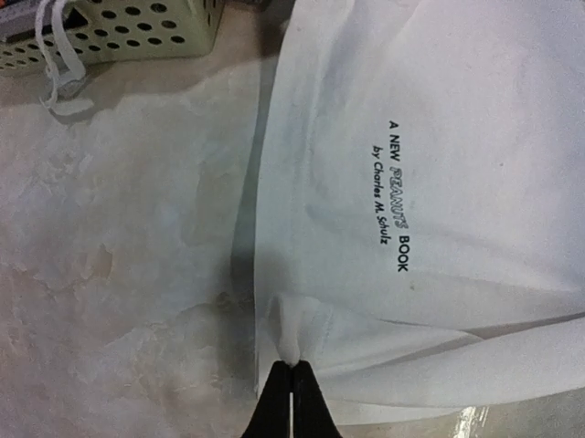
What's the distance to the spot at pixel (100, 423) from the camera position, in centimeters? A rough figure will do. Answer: 15
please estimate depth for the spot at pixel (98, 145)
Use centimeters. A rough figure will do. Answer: 17
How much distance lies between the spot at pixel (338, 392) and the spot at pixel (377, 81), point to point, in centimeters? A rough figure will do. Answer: 18
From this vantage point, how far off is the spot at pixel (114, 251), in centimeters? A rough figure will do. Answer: 16
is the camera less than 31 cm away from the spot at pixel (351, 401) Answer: yes
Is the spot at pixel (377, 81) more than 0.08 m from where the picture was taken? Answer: yes
